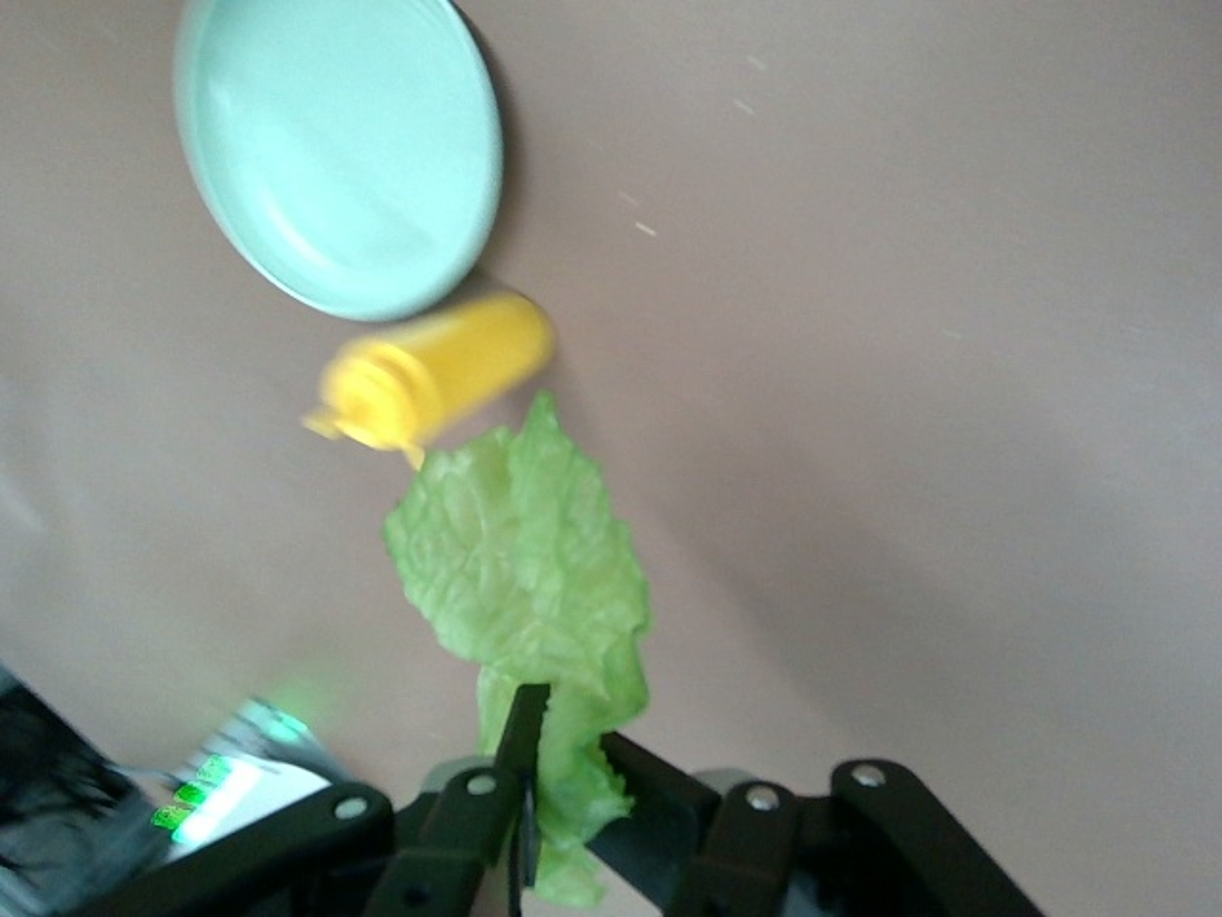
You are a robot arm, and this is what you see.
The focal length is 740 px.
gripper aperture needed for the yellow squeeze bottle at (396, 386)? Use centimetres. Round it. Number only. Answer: 5
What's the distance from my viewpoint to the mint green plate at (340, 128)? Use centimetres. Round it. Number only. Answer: 42
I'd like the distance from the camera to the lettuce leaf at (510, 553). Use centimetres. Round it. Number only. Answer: 14
